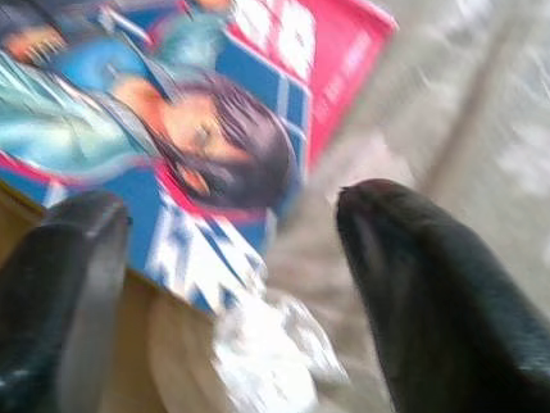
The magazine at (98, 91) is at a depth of 6 in.
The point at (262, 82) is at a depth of 7 in.
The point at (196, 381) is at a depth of 6 in.
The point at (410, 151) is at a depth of 8 in.
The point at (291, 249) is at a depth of 7 in.
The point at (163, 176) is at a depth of 6 in.
